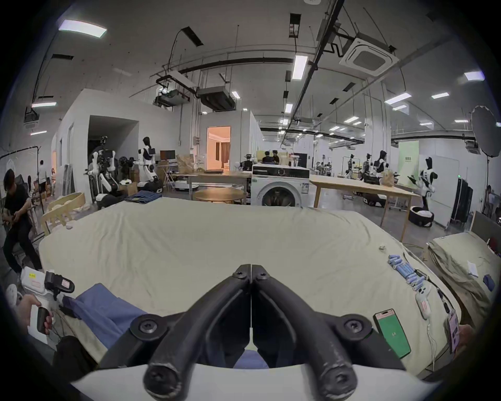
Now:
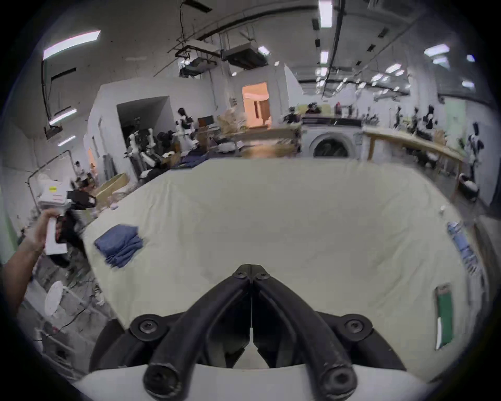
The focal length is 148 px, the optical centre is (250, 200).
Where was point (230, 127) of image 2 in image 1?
[186, 168]
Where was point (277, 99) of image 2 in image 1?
[238, 143]
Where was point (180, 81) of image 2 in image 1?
[153, 109]
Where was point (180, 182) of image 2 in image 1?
[132, 216]
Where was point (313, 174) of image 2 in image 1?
[254, 222]
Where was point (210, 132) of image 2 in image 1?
[169, 167]
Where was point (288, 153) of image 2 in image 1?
[239, 198]
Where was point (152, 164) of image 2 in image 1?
[108, 188]
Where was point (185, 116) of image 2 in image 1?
[148, 146]
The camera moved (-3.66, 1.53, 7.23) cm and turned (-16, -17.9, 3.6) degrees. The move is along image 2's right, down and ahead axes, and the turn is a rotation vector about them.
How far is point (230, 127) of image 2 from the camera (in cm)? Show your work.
Same point in image 1: (186, 168)
Lens distortion: too large to triangulate
Estimated depth ~ 151.7 cm
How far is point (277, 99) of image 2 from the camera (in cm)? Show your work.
Same point in image 1: (238, 143)
Lens distortion: too large to triangulate
Estimated depth ~ 496.6 cm
